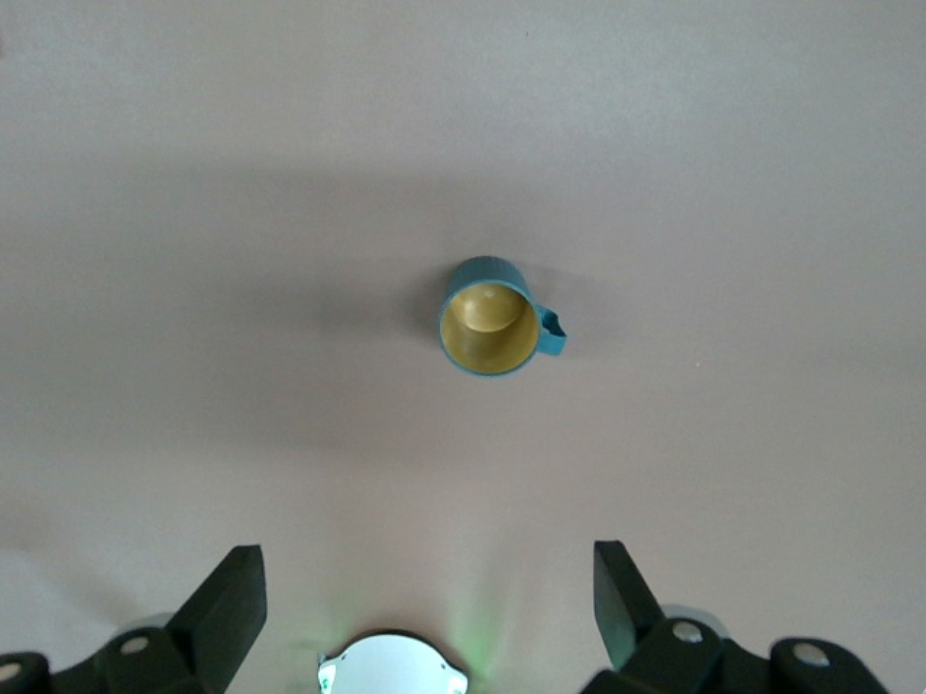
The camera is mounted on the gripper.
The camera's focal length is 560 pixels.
What is the two-direction offset between the gripper axis and the handle? (Unit: cm) Round it.
right: 8; up: 3
Which way, and how far, should the hand shift sideways to be centered on the cup? (Unit: cm) Round it.
right: 4
Say the depth of the handle. (Unit: cm) Round it.
46
